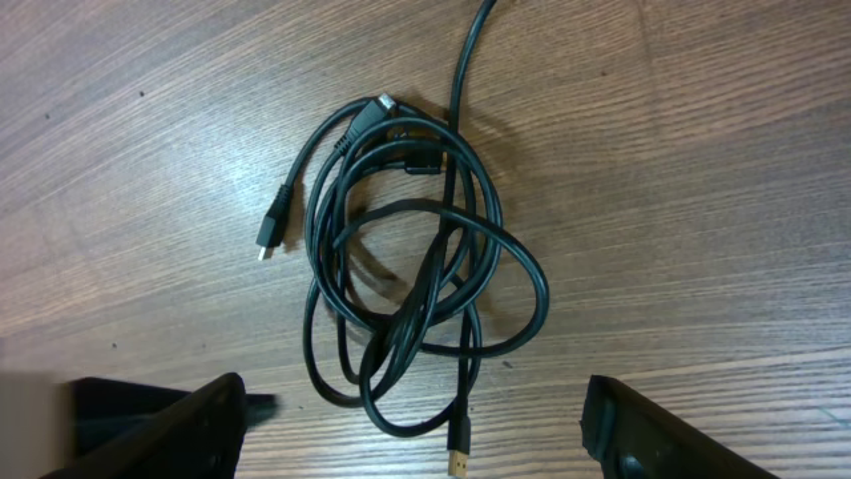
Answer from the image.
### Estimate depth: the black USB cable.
It's roughly 24.7 cm from the lens.

